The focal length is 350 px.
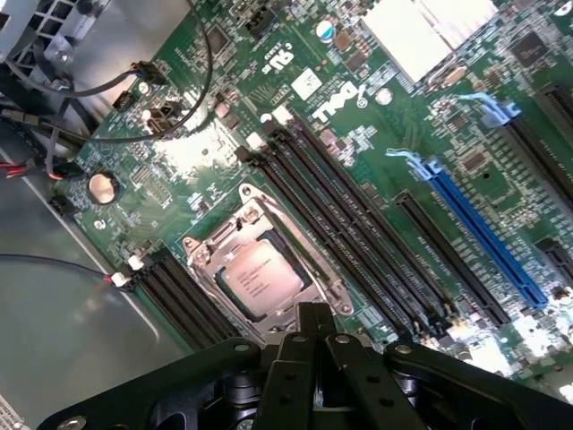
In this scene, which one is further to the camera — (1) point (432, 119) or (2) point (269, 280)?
(2) point (269, 280)

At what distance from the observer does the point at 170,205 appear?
23.4cm

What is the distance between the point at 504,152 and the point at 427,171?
0.141ft

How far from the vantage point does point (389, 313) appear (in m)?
0.21

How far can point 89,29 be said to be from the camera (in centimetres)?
23.3

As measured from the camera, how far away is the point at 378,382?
0.09 m

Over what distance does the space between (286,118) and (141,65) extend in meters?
0.09

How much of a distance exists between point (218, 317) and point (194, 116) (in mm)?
134

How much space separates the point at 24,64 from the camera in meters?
0.23

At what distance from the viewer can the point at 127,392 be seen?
81mm

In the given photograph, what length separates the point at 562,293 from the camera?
188 millimetres

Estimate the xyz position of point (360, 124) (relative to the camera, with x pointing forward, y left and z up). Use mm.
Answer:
(192, -41, 52)

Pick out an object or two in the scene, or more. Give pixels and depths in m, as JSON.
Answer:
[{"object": "metal-framed socket", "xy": [201, 246], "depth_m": 0.231}]

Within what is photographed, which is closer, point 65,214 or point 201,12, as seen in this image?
point 201,12

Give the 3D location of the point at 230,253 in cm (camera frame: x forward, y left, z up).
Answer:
(22.3, 3.5, -2.1)

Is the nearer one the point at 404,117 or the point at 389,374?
the point at 389,374

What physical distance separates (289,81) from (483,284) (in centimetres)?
15.6

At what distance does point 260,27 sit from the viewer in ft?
0.61
